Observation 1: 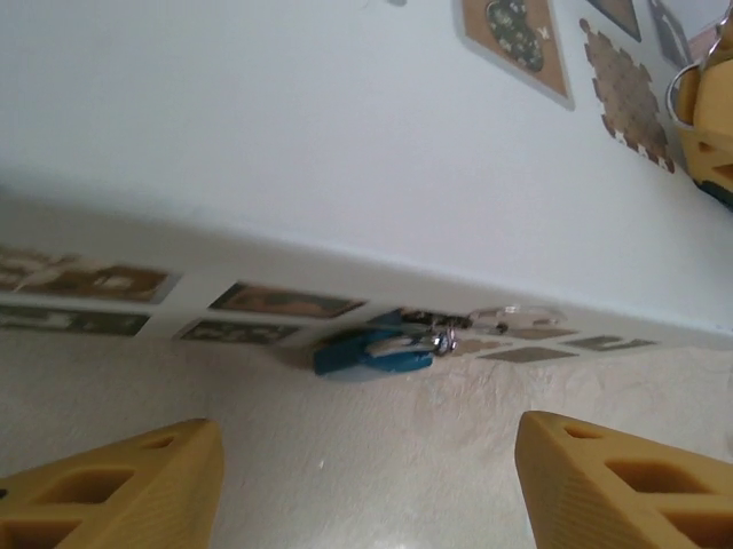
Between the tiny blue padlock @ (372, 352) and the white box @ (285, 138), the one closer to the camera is the white box.
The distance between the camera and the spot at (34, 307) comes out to 8.0 cm.
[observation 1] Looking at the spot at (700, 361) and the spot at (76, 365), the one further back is the spot at (700, 361).
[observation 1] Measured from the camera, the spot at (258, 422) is 12.5 cm away.
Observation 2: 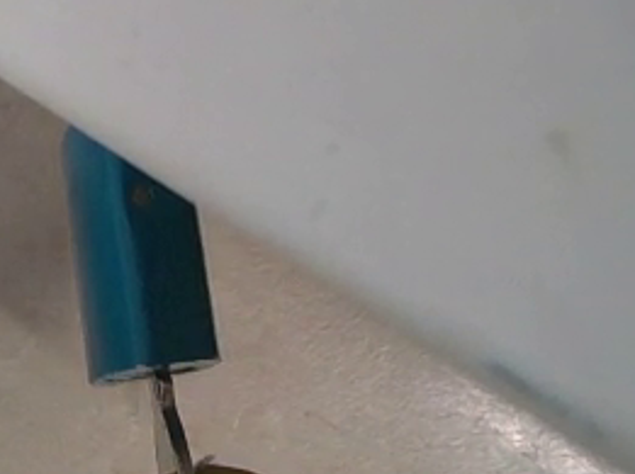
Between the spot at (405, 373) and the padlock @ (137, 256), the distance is 6.2 cm.
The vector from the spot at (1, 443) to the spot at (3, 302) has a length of 3.3 cm.
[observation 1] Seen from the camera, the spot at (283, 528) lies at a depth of 12.0 cm.
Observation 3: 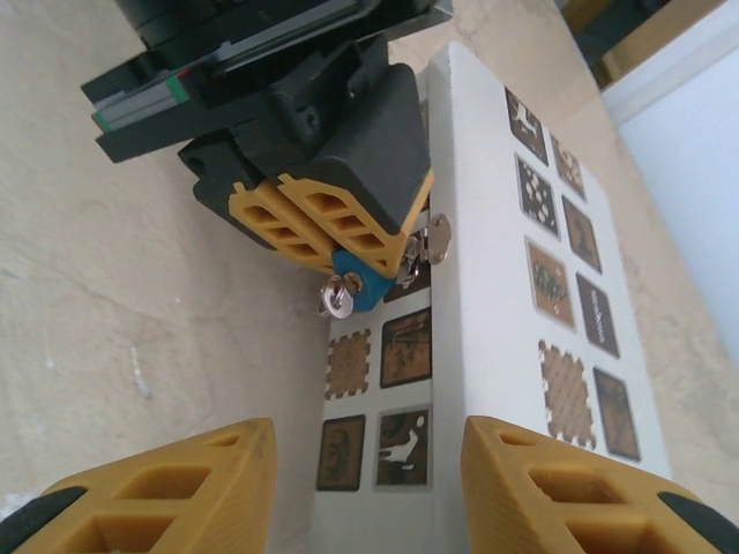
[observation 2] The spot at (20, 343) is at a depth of 20.4 cm.
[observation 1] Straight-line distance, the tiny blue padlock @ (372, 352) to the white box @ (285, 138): 6.9 cm.
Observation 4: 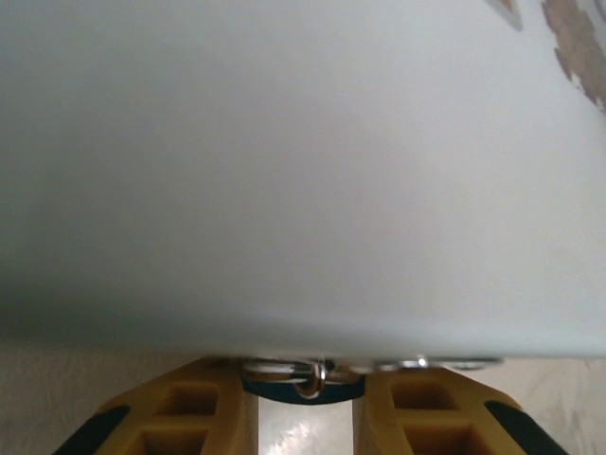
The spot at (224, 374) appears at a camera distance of 7.2 cm.
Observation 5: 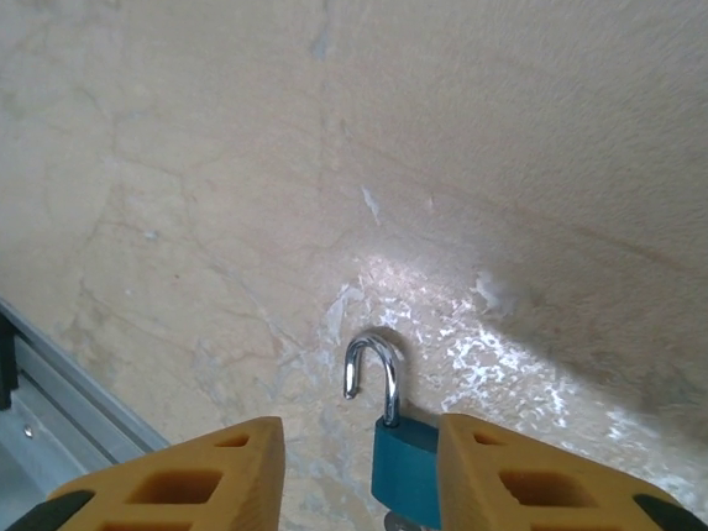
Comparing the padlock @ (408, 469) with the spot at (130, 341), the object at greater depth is the spot at (130, 341).
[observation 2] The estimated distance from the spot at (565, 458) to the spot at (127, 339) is 6.3 cm.
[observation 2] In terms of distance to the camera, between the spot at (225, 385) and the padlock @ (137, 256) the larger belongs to the spot at (225, 385).
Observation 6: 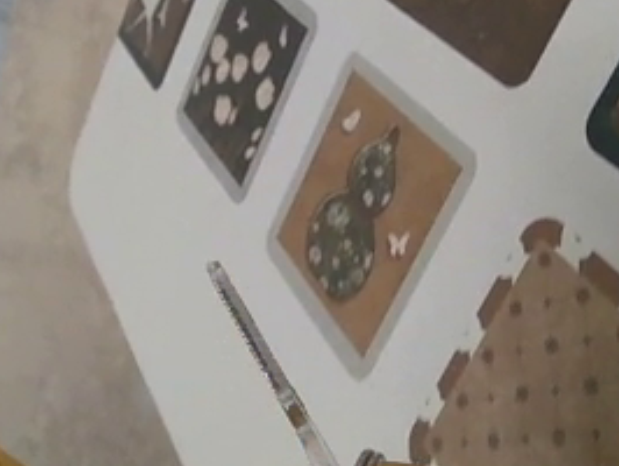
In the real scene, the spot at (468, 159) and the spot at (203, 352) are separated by 7.4 cm, point to point.
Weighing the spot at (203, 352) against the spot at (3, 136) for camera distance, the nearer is the spot at (203, 352).
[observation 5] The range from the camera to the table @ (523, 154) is 10.7 cm.
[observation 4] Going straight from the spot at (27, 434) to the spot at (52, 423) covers 0.5 cm.
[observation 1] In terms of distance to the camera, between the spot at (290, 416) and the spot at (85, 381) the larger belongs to the spot at (290, 416).
